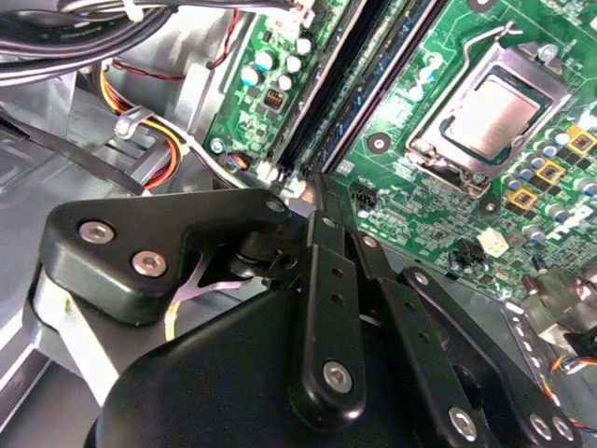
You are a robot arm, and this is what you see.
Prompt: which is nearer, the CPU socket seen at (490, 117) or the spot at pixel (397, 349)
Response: The spot at pixel (397, 349).

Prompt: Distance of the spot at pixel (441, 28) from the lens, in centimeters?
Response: ~16.0 centimeters.

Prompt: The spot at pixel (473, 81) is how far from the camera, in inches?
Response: ~6.6 inches.

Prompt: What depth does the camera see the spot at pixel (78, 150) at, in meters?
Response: ~0.136 meters.

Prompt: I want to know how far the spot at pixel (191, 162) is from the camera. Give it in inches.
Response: ~8.5 inches.

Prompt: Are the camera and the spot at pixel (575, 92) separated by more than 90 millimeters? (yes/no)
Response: Yes.

